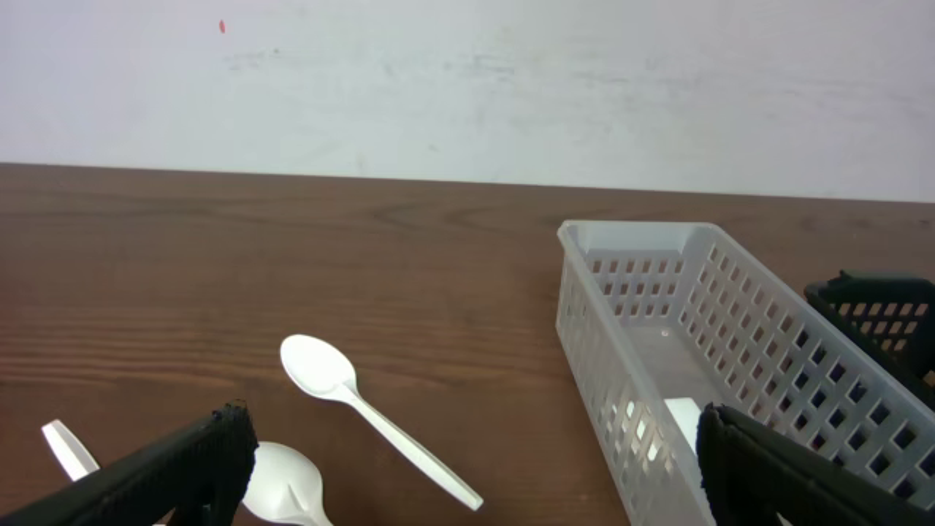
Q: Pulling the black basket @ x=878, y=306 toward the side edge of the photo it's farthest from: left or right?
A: left
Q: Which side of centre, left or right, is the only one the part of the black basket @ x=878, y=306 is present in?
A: right
